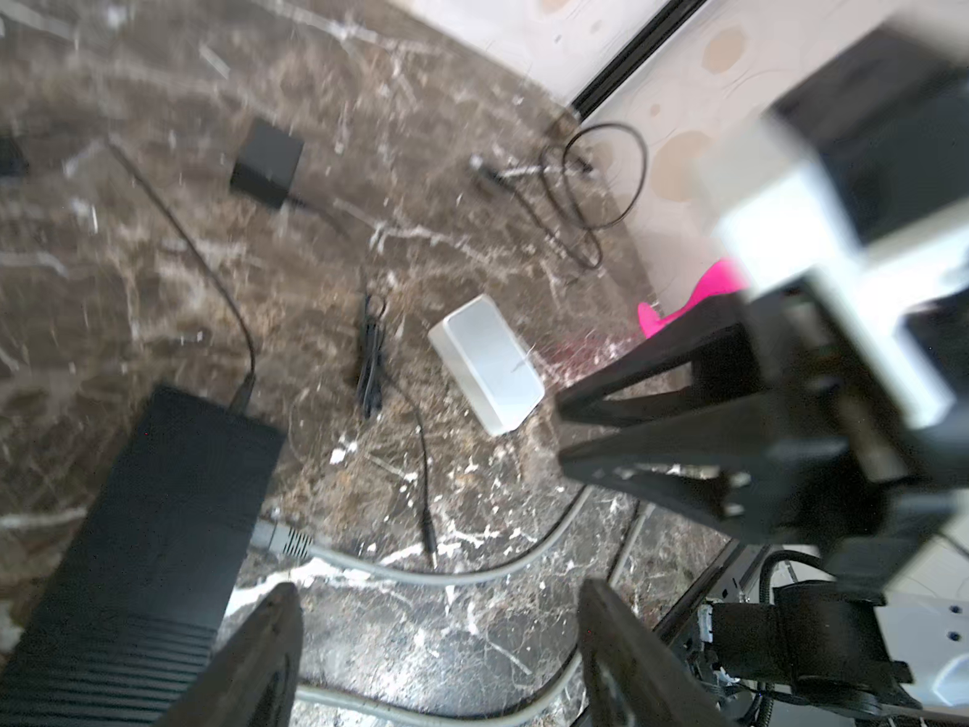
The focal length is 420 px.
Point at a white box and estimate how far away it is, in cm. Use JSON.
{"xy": [474, 341], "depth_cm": 34.7}
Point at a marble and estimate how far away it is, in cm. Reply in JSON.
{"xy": [34, 299], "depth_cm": 20.2}
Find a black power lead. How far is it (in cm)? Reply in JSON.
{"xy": [240, 403], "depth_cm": 22.9}
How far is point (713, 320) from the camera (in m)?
0.163
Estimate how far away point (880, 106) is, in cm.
7.6
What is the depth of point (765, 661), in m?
0.367
